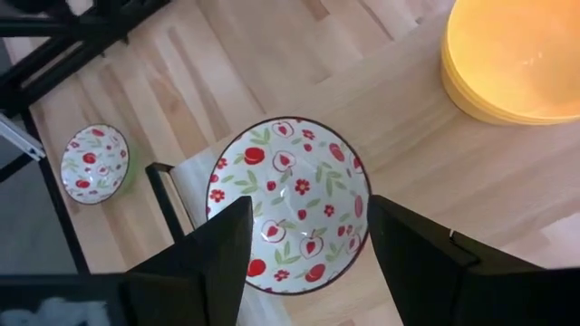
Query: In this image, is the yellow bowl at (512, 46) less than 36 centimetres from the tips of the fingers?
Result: Yes
